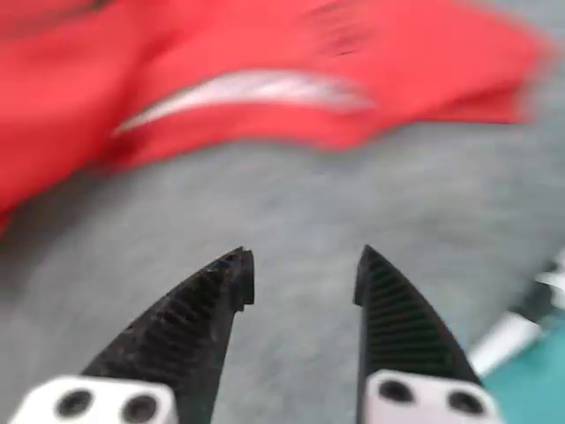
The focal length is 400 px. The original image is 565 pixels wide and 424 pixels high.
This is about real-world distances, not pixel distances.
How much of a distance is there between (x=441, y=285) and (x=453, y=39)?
119 mm

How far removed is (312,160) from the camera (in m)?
0.19

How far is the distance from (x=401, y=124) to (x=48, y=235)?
7.07 inches

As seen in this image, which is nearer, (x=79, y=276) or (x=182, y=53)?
(x=182, y=53)

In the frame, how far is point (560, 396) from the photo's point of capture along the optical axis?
7.19 inches

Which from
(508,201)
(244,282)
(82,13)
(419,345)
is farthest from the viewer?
(508,201)

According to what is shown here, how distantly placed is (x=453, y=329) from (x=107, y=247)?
0.19 m

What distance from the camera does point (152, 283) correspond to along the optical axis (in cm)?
20.8

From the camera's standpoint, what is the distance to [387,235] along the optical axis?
7.90 inches

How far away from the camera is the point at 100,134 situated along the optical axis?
0.607 feet

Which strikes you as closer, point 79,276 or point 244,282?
point 244,282

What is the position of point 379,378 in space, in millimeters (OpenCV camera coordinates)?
(19, 32, 76)

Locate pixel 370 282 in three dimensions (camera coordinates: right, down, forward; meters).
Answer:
(0.027, 0.022, 0.115)

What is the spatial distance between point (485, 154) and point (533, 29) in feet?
0.18

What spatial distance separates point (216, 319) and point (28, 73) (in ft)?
0.50

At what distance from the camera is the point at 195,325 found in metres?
0.10

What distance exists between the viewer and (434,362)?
0.08m

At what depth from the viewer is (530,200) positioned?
0.642ft

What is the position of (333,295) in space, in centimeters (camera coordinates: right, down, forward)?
(2.9, 4.6, 21.1)

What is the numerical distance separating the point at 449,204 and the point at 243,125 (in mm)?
107

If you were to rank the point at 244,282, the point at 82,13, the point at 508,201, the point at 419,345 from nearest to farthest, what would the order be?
the point at 419,345
the point at 244,282
the point at 82,13
the point at 508,201

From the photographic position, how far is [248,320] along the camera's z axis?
0.21 m
